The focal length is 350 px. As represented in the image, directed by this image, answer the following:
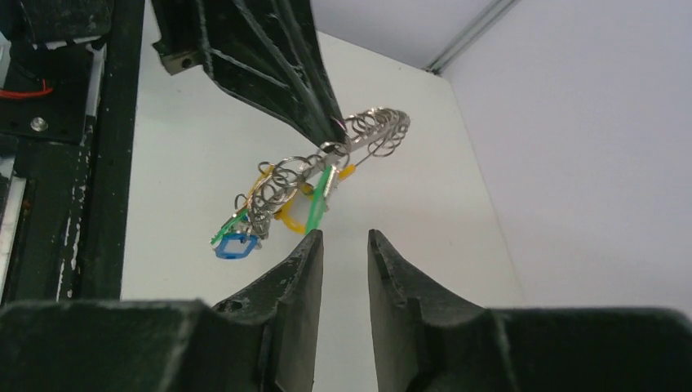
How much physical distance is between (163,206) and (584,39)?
77.0cm

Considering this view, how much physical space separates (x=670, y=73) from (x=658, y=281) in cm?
32.7

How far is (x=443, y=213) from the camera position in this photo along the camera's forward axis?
688 millimetres

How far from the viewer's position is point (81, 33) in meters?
0.340

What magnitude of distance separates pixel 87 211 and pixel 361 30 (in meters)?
0.678

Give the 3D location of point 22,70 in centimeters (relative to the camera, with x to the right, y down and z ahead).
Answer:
(-35.3, -13.5, 37.6)

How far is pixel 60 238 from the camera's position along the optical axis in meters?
0.346

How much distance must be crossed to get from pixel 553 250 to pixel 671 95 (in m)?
0.312

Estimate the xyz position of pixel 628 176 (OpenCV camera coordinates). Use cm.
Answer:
(47.0, -3.3, 58.4)

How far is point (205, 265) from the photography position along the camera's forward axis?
1.350 feet

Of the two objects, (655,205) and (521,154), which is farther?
(521,154)

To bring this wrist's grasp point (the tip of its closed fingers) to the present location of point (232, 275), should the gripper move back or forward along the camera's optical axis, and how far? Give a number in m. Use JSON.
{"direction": "forward", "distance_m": 0.274}

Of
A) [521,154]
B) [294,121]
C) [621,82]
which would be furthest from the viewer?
[521,154]

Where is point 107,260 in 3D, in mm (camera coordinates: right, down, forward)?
(-254, 67, 366)

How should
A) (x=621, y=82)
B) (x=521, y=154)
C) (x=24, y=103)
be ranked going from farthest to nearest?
(x=521, y=154) → (x=621, y=82) → (x=24, y=103)

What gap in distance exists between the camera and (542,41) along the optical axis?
0.723 metres

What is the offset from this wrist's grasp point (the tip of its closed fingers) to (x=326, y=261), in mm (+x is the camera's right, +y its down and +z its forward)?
(-31, 76, 352)

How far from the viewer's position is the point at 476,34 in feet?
2.808

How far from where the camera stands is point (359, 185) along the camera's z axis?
0.599 meters

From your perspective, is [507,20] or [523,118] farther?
[507,20]

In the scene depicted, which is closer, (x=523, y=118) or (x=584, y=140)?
(x=584, y=140)

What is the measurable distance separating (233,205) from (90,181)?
15.8 centimetres

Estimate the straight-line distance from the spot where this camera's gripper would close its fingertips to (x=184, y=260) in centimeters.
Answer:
31.9

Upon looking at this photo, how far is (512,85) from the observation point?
77.5cm

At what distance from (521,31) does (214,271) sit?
78.6cm

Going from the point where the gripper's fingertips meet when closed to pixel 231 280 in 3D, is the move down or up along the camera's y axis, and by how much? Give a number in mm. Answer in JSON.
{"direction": "down", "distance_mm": 84}

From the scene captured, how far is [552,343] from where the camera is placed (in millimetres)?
32
